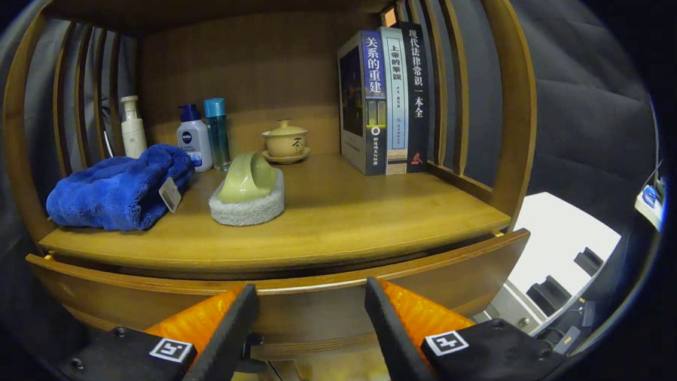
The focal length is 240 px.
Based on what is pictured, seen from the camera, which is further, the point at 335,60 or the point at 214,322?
the point at 335,60

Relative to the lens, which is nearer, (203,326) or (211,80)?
(203,326)

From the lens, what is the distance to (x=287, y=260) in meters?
0.183

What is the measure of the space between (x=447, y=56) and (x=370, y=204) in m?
0.285

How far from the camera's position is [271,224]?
237 mm

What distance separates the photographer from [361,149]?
1.273 feet

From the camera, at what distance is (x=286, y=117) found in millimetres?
510

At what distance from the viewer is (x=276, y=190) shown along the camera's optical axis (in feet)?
0.884

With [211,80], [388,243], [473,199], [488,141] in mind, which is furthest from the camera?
[488,141]

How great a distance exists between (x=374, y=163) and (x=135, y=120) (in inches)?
19.64

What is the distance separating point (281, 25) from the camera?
16.42 inches

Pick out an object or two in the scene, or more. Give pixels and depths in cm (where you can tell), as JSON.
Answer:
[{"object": "tabletop", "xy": [346, 217], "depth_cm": 24.8}, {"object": "wooden drawer", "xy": [285, 303]}]

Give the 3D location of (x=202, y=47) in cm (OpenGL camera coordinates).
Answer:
(-30.2, 38.4, -39.8)

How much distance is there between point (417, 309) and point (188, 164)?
0.377 meters

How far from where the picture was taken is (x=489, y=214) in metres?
0.226

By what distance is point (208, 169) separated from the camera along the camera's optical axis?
449 mm

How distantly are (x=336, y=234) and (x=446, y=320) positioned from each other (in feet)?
0.464

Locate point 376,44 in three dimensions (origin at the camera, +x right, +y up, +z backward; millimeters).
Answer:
(65, 247, -295)
